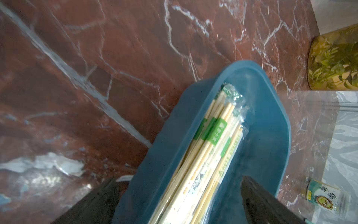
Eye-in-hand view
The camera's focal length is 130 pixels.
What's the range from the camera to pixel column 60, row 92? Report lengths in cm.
9.6
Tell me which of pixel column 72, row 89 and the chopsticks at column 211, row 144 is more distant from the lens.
chopsticks at column 211, row 144
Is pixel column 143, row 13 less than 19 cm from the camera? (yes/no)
yes
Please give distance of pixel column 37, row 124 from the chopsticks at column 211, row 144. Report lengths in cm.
14.5
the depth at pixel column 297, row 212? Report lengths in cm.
42.2
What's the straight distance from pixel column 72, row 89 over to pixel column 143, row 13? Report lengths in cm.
9.1
